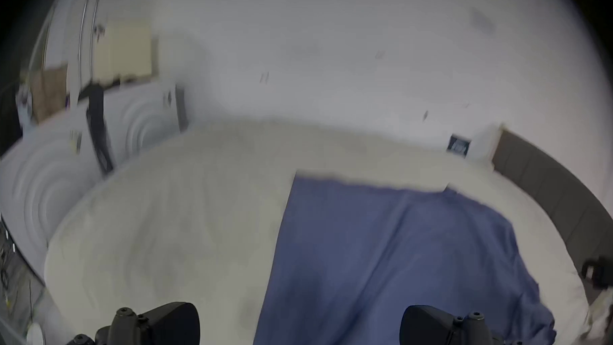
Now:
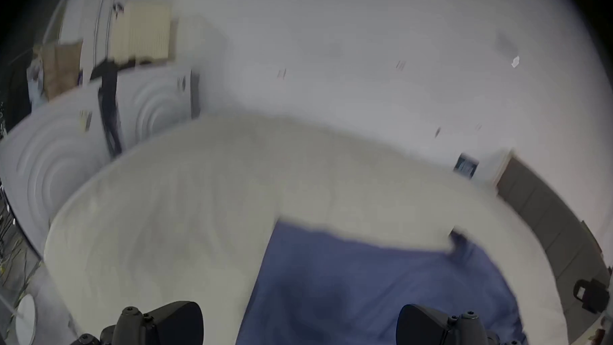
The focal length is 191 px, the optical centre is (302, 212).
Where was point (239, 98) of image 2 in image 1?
[225, 106]
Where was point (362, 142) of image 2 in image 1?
[351, 134]
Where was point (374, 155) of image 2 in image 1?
[365, 144]
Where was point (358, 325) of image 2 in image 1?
[371, 310]
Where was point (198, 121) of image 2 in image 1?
[187, 132]
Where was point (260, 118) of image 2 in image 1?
[248, 123]
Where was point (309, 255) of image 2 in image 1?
[309, 242]
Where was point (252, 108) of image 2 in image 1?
[239, 115]
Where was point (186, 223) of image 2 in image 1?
[180, 226]
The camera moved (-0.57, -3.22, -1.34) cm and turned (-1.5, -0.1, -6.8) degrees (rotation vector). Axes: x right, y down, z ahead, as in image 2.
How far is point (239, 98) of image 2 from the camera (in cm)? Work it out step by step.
In image 1: (225, 106)
Lens distortion: too large to triangulate
Depth by eye ≈ 106.4 cm
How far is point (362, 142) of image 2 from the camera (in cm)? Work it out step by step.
In image 1: (351, 134)
Lens distortion: small
Without the rotation = (351, 134) rotated by (1.5, 0.1, 6.8) degrees = (361, 135)
Shift in y = 135 - 142 = -7 px, too small to triangulate
Depth by eye ≈ 93.6 cm
